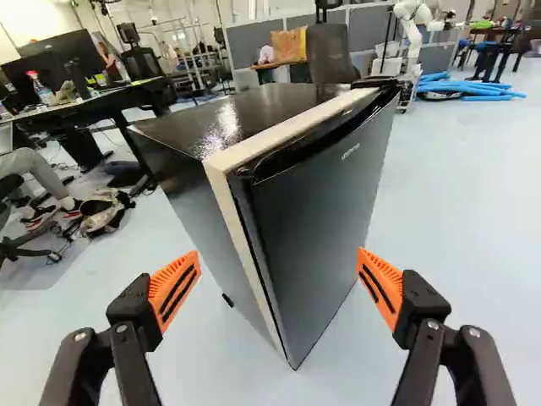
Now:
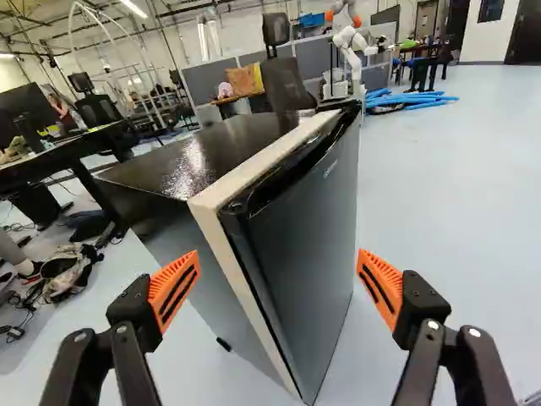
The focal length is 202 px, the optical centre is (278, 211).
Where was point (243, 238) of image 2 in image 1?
[247, 202]
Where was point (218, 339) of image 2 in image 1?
[223, 295]
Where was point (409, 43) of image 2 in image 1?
[483, 23]
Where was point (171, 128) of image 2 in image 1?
[208, 91]
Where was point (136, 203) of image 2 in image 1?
[163, 158]
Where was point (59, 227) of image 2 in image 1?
[99, 172]
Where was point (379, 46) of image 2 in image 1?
[446, 22]
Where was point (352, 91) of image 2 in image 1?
[406, 71]
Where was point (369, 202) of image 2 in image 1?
[396, 196]
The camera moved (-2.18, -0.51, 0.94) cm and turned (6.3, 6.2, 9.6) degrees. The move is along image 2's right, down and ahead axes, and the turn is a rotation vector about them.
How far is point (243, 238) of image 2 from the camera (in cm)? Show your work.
Match in image 1: (247, 202)
Lens distortion: small
Without the rotation = (247, 202) rotated by (-6.3, -6.2, -9.6) degrees = (225, 232)
Parallax in x = 225 - 243 = -18 px
Pixels from centre = 225 - 278 = -53 px
Depth = (focal length * move right - pixels from centre * move ahead) / parallax = (202 * (-2.18) - (-53) * 0.94) / (-18) = (-440.36 - (-49.82)) / (-18) = -390.54 / (-18) = 21.7 cm
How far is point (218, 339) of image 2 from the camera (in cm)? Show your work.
Match in image 1: (223, 295)
Lens distortion: small
Without the rotation = (223, 295) rotated by (-6.3, -6.2, -9.6) degrees = (213, 337)
Parallax in x = 213 - 218 = -5 px, too small to triangulate
Estimated depth: about 83.6 cm
